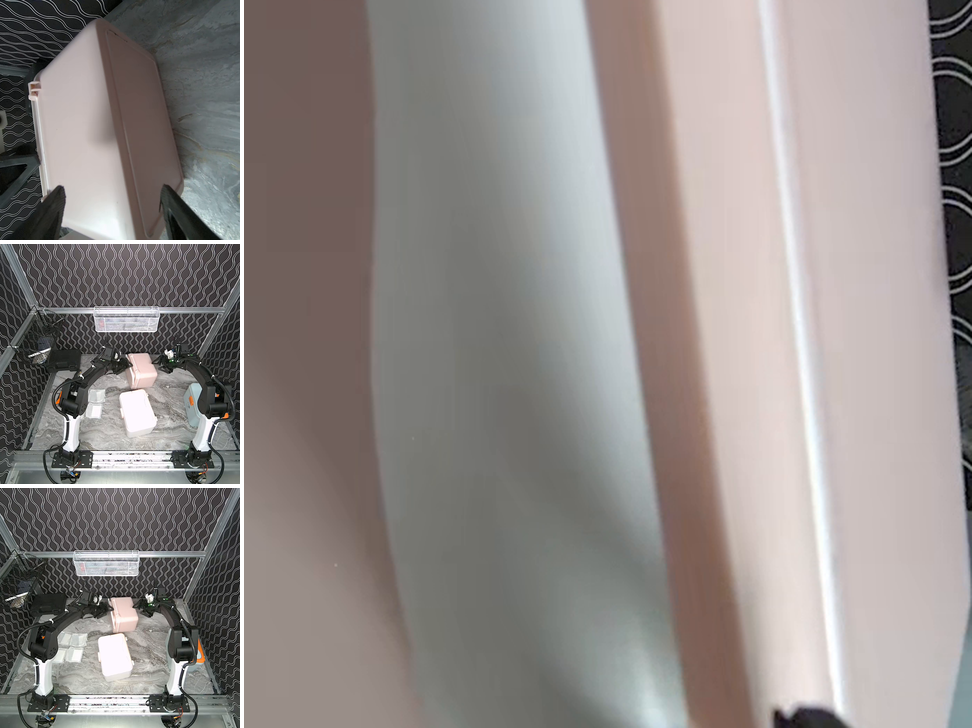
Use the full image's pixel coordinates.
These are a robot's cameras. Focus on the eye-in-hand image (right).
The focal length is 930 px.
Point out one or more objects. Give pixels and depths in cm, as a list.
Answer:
- curved white handle [453, 172]: 8.3 cm

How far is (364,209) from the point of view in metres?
0.096

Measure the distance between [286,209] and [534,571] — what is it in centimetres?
4.7

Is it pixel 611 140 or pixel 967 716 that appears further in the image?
pixel 967 716

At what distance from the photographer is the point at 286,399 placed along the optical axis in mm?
113

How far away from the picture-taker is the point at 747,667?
96 millimetres

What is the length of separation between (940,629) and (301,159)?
0.519ft

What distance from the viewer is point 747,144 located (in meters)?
0.091

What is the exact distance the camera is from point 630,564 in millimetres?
92

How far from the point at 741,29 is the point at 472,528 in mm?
52

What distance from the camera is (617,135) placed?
0.082 meters

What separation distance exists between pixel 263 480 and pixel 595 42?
0.245 feet

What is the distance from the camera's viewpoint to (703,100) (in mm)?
85

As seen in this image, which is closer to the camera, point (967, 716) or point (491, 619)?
point (491, 619)

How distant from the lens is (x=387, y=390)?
3.72 inches

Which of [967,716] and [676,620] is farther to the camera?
[967,716]

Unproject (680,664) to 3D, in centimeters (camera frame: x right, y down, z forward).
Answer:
(0.6, 2.6, 9.5)

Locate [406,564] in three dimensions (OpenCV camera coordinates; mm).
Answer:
(-22, 20, 101)
